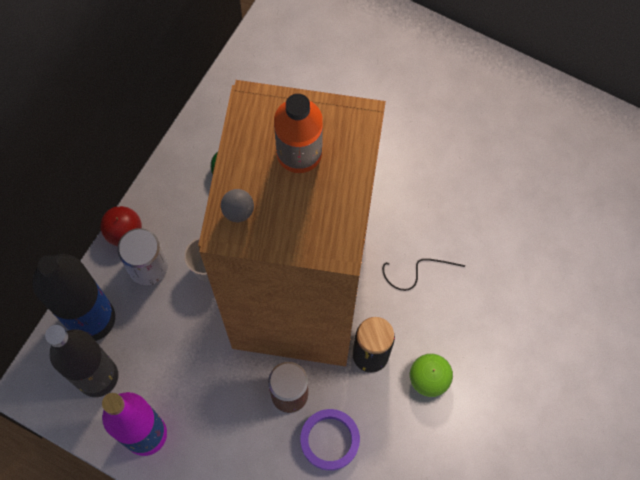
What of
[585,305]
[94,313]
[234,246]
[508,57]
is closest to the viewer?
[234,246]

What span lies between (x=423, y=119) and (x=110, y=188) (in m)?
0.762

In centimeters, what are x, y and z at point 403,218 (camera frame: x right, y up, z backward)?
(15.8, 4.1, -184.9)

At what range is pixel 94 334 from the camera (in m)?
1.728

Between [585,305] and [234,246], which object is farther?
[585,305]

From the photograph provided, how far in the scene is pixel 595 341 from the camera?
69.74 inches

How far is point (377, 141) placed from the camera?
1.312 metres

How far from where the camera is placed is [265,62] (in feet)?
6.432

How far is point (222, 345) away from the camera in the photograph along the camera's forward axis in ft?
5.789

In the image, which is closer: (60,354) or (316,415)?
(60,354)

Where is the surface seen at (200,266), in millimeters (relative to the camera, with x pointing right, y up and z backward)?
(-221, -49, -1810)

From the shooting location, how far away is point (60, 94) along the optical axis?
71.04 inches

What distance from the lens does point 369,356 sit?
64.13 inches

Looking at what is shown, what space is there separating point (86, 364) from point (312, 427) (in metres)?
0.413

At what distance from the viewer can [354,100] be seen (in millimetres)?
1332

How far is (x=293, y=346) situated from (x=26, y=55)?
0.662 m

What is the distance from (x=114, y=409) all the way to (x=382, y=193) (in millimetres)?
695
